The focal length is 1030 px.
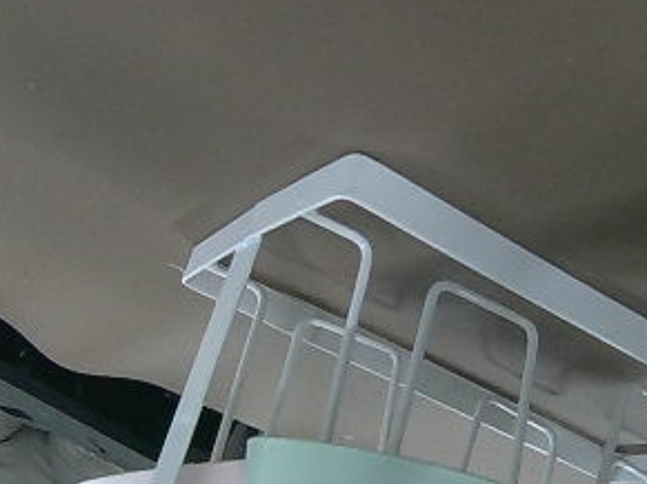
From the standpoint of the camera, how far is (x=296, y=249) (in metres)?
0.370

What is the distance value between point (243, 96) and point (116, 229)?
14.3 centimetres

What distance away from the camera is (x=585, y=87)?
0.752 ft

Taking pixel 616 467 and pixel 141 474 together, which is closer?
pixel 141 474

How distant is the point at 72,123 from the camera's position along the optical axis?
33.4 cm

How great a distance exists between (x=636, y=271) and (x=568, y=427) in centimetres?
18.5

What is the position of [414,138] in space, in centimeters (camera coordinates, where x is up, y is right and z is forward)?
(2.7, 2.4, 27.4)

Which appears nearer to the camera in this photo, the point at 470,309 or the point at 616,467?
the point at 470,309

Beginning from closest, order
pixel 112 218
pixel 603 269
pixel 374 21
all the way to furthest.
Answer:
pixel 374 21 → pixel 603 269 → pixel 112 218

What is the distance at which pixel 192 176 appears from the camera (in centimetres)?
34.3

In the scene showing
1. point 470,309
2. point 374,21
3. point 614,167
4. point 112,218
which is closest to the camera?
point 374,21

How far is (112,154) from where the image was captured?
0.346 meters

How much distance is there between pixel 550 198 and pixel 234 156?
0.320ft

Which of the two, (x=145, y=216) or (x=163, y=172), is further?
(x=145, y=216)

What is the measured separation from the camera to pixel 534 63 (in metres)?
0.228

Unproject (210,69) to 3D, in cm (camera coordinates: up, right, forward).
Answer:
(4.4, -2.9, 27.7)

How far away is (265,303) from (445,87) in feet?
0.566

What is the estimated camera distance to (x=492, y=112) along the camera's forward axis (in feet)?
0.823

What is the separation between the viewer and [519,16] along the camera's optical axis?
0.706 feet

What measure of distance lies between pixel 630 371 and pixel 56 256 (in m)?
0.250

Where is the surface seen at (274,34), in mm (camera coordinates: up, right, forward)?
(49, -11, 252)

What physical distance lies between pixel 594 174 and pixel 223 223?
151 millimetres

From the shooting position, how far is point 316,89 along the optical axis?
269mm
